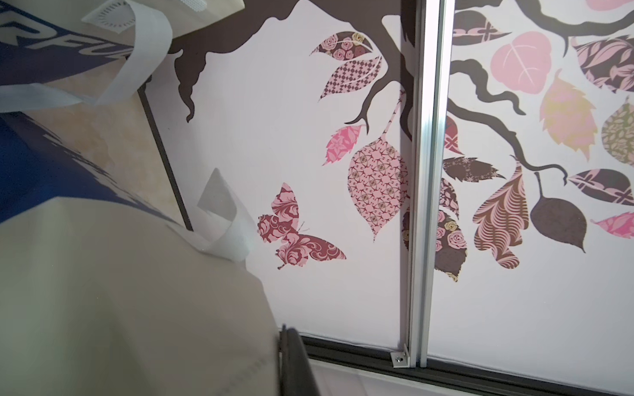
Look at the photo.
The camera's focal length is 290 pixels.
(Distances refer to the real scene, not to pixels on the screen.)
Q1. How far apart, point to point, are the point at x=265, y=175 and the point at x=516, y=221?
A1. 0.380 meters

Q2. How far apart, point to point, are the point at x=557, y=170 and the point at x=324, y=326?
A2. 0.482 meters

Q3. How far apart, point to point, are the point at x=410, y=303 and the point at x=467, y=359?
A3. 0.178 meters

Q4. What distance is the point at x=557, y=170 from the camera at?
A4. 0.412 meters

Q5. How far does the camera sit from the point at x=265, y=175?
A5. 0.501 meters

